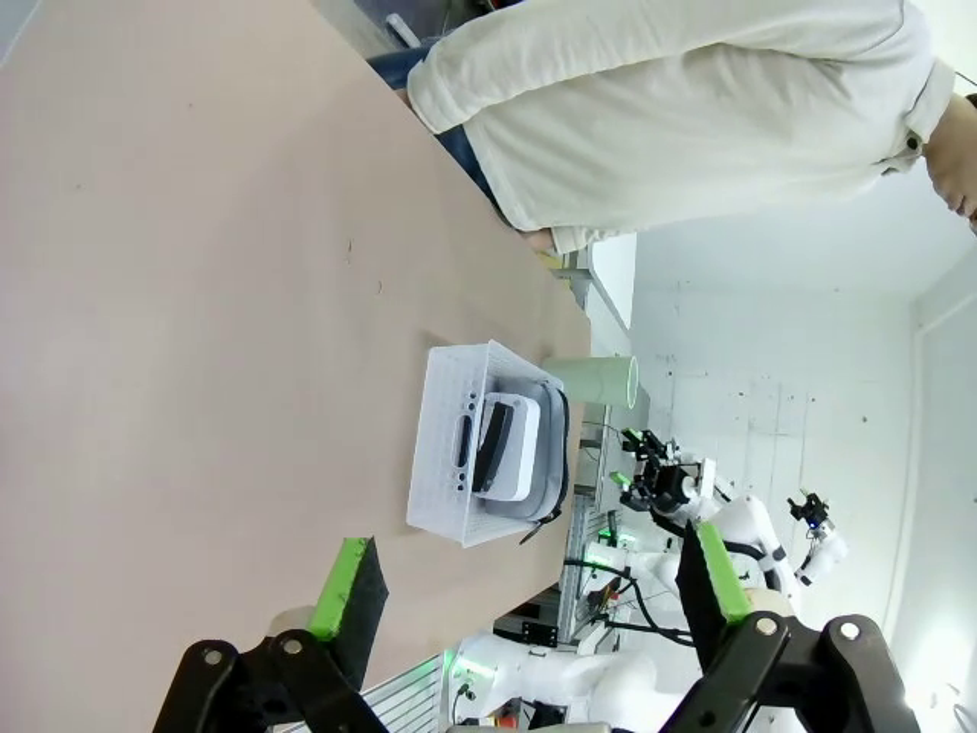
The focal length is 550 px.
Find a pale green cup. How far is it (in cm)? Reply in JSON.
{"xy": [605, 381], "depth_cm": 88.6}
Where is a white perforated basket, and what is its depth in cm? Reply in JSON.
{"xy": [463, 373], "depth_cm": 57.4}
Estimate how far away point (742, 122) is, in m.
0.551
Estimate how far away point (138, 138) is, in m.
0.250
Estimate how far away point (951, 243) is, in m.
2.329
